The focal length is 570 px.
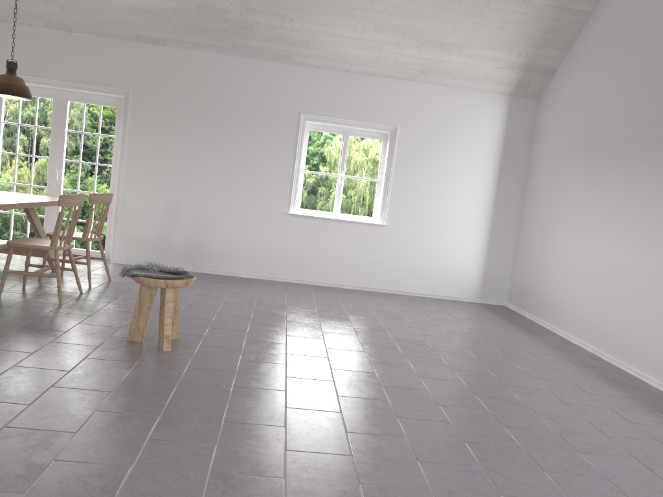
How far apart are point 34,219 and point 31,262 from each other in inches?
32.1

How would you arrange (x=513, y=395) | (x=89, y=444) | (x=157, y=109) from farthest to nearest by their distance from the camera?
(x=157, y=109)
(x=513, y=395)
(x=89, y=444)

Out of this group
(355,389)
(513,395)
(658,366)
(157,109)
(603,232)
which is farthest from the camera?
(157,109)

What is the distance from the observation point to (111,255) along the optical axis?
23.0 feet

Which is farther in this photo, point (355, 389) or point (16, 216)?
point (16, 216)

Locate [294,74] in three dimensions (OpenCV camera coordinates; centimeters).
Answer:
(-44, -210, 693)

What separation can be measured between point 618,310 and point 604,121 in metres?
1.87

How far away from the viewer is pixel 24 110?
694cm

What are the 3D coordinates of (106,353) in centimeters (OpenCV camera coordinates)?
(-141, 66, 360)

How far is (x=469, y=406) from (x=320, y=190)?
4308 mm

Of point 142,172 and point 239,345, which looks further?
point 142,172

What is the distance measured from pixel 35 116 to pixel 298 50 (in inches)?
129

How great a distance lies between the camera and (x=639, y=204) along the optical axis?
4891mm

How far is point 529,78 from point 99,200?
16.6ft

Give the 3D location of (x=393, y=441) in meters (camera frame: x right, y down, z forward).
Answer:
(0.31, 0.95, 2.83)

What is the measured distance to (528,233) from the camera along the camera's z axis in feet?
23.1

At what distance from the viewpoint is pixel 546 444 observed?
301 centimetres

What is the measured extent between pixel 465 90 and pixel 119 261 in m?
4.74

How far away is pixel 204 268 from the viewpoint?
7087 millimetres

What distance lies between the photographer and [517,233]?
24.1 ft

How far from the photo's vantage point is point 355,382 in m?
3.63

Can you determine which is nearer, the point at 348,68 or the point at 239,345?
the point at 239,345

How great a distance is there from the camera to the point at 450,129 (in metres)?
7.14
